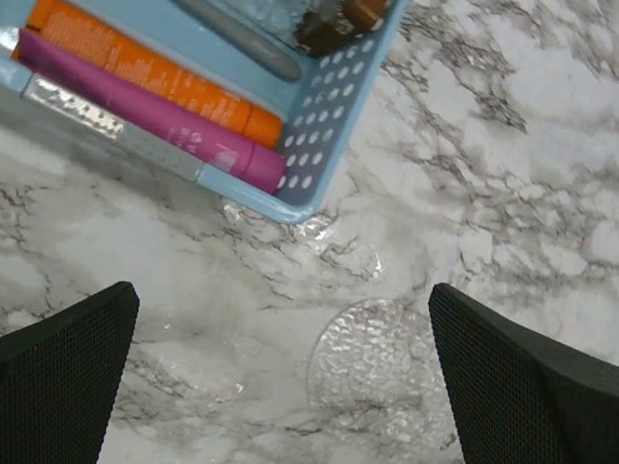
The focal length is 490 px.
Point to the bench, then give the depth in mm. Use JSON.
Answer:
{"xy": [500, 176], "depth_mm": 442}

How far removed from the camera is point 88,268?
288mm

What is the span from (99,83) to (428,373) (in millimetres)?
332

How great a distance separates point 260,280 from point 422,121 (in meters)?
0.183

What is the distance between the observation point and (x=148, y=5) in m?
0.293

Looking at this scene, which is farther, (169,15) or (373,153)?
(373,153)

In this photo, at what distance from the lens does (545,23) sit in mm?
457

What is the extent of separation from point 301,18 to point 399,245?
0.185 metres

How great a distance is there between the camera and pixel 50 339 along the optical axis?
100mm

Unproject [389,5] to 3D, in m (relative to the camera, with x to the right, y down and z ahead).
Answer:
(0.046, -0.131, 0.283)

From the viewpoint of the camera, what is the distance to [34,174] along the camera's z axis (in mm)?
272

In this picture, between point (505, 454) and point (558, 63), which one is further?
point (558, 63)

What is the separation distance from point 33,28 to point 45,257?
4.94 inches

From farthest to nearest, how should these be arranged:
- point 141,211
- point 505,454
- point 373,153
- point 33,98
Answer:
point 373,153 → point 141,211 → point 33,98 → point 505,454

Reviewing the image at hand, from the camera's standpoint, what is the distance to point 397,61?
0.381 m

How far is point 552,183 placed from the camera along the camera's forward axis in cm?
47.4

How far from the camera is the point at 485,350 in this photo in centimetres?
10.7

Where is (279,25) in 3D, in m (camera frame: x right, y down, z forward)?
(-0.020, -0.139, 0.329)
